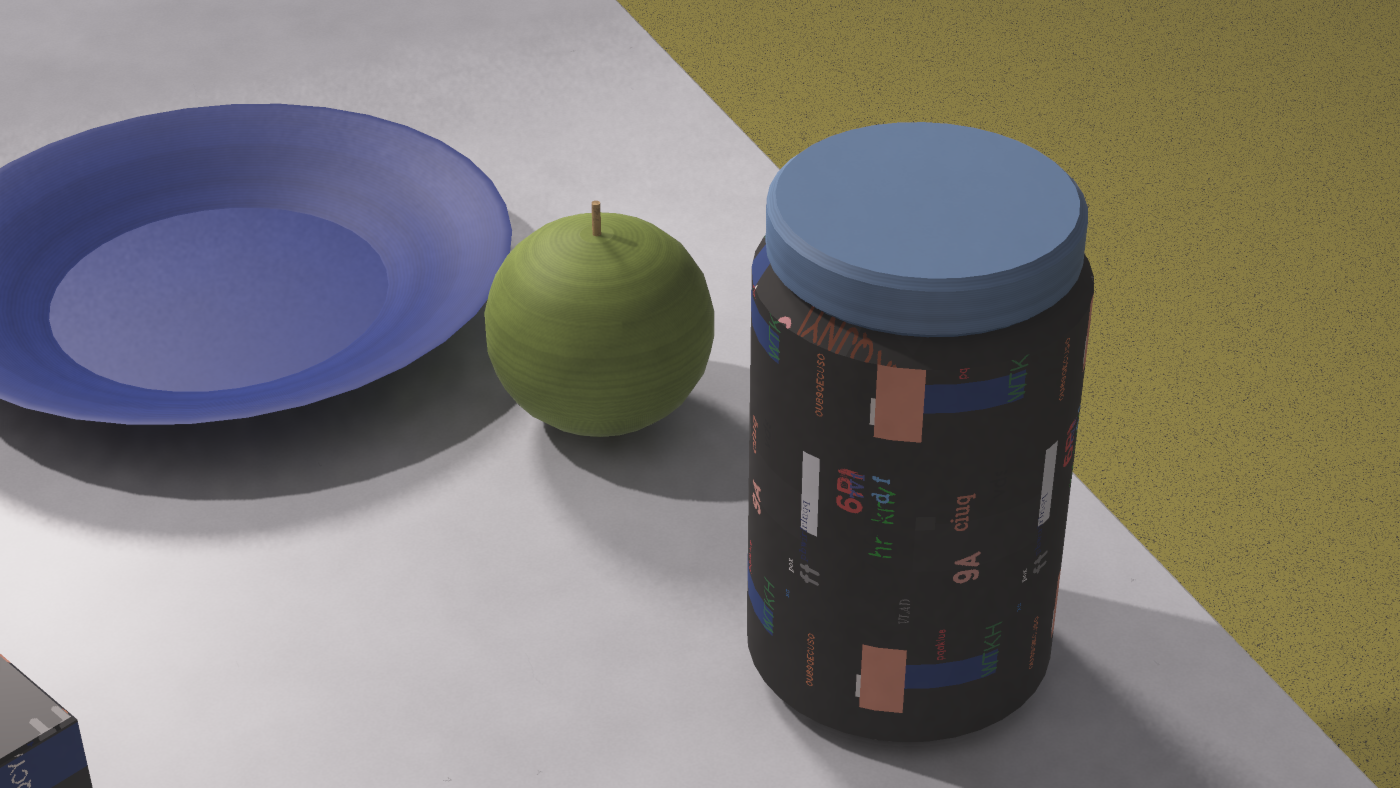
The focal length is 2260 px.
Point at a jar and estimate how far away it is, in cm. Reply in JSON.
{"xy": [913, 426], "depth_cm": 49.2}
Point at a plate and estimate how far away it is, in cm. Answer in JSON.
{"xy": [235, 261], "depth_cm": 72.8}
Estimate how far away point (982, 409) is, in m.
0.491
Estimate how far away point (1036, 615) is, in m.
0.543
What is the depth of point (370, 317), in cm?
70.1
